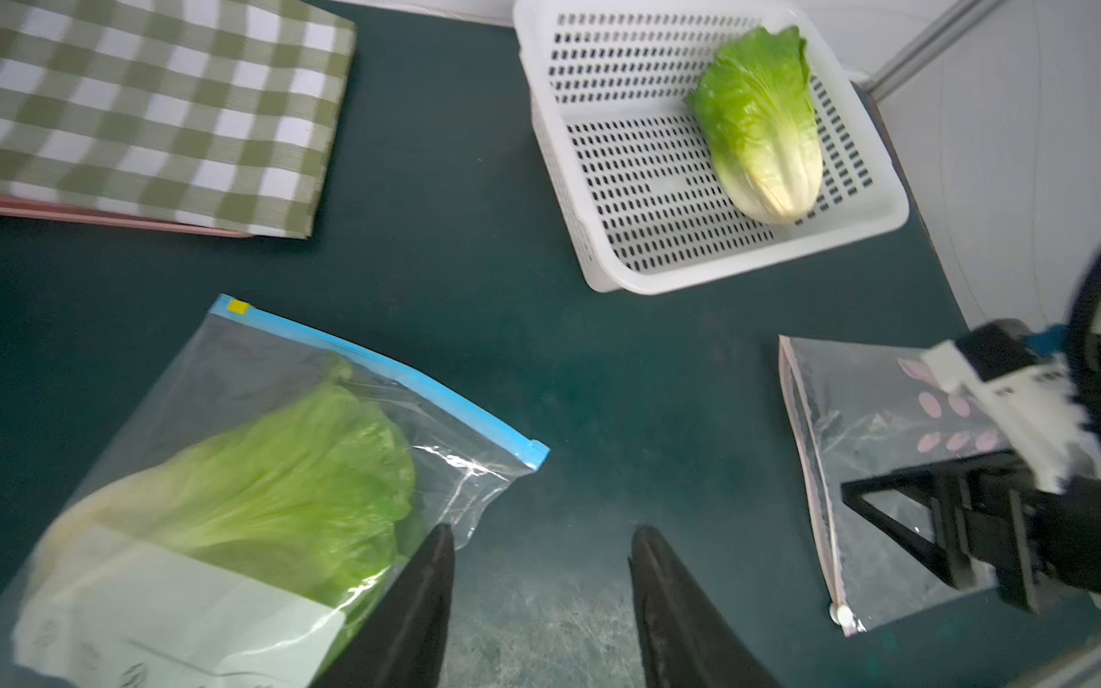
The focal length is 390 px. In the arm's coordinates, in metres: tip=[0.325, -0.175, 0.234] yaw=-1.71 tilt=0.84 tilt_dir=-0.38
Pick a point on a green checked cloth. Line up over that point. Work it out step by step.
Green checked cloth: pixel (170, 106)
Where the gripper would land: (474, 504)
Gap right in the picture ~ -0.257 m
Gap up in the picture ~ 0.279 m
Picture right, in the arm's axes = (cos(yaw), sin(yaw)) = (cos(-1.71), sin(-1.71)) = (-0.139, -0.990)
Picture up, in the arm's axes = (-sin(yaw), cos(yaw)) = (0.990, -0.139)
Move = gap right * picture right + gap up * picture up = -0.257 * (-0.139, -0.990) + 0.279 * (0.990, -0.139) = (0.312, 0.216) m
New position = tip + move = (0.325, -0.175) + (0.312, 0.216) = (0.637, 0.041) m
Distance to move = sqrt(0.312**2 + 0.216**2) = 0.379 m
Lined up before moving (within 0.02 m)? 0.379 >= 0.02, so no
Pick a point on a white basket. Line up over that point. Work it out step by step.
White basket: pixel (617, 58)
Where the gripper would land: (474, 504)
Gap right in the picture ~ 0.116 m
Gap up in the picture ~ 0.389 m
Picture right, in the arm's axes = (cos(yaw), sin(yaw)) = (cos(-1.71), sin(-1.71)) = (-0.139, -0.990)
Picture up, in the arm's axes = (-sin(yaw), cos(yaw)) = (0.990, -0.139)
Move = gap right * picture right + gap up * picture up = 0.116 * (-0.139, -0.990) + 0.389 * (0.990, -0.139) = (0.369, -0.169) m
New position = tip + move = (0.325, -0.175) + (0.369, -0.169) = (0.694, -0.344) m
Distance to move = sqrt(0.369**2 + (-0.169)**2) = 0.406 m
Lined up before moving (within 0.02 m)? 0.406 >= 0.02, so no
